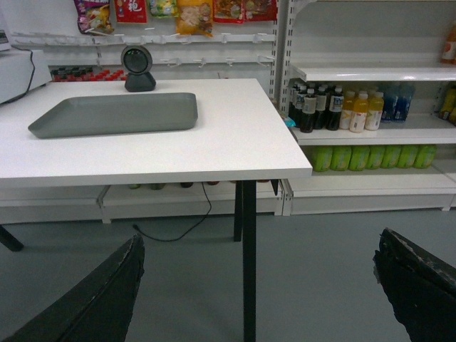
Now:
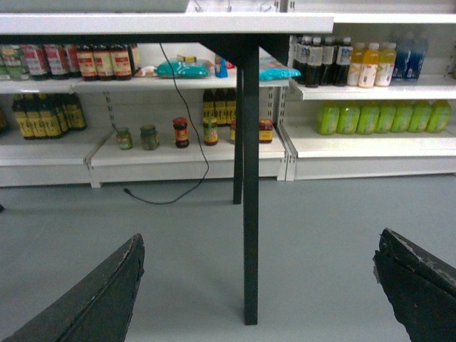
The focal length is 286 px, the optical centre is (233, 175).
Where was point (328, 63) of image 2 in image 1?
[321, 110]
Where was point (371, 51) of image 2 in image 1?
[360, 101]
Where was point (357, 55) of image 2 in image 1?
[348, 102]
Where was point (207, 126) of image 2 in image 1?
hidden
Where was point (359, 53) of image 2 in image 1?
[350, 100]
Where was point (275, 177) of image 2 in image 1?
[272, 213]
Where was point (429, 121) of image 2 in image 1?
[416, 158]
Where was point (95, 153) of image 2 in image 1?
[106, 193]
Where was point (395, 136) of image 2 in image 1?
[385, 172]
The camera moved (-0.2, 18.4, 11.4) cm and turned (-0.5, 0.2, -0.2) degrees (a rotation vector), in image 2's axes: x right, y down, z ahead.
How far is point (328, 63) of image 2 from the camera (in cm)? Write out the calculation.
Same point in image 1: (321, 110)
Lens distortion: small
Corrected for the turn = (321, 110) rotated by (0.5, -0.2, 0.2) degrees = (320, 108)
Disparity in y = 108 - 63 = 45 px
Pixels from centre = 108 - 175 = -67 px
Depth = (focal length * move down - pixels from centre * move ahead) / disparity = (286 * 18.4 - (-67) * 11.4) / 45 = (5262.4 - (-763.8)) / 45 = 6026.2 / 45 = 133.9 cm
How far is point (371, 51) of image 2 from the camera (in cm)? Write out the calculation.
Same point in image 1: (360, 101)
Lens distortion: small
Corrected for the turn = (360, 101) rotated by (0.5, -0.2, 0.2) degrees = (359, 99)
Disparity in y = 99 - 51 = 48 px
Pixels from centre = 99 - 175 = -76 px
Depth = (focal length * move down - pixels from centre * move ahead) / disparity = (286 * 18.4 - (-76) * 11.4) / 48 = (5262.4 - (-866.4)) / 48 = 6128.8 / 48 = 127.7 cm
